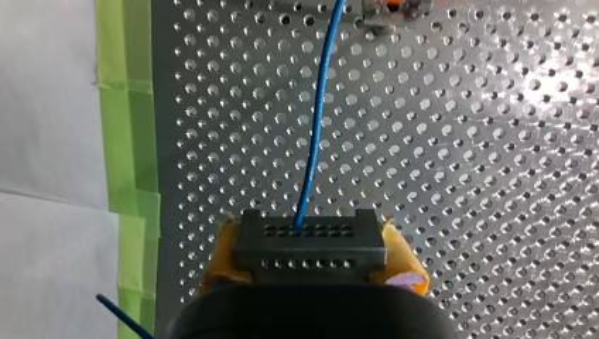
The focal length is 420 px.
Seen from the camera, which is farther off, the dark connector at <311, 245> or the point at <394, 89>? the point at <394, 89>
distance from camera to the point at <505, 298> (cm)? 38.5 centimetres
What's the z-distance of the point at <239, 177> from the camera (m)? 0.386 metres
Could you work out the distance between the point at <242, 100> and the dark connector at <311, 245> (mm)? 272 millimetres
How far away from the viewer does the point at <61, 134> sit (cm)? 40.0 centimetres
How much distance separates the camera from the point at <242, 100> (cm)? 36.7 centimetres
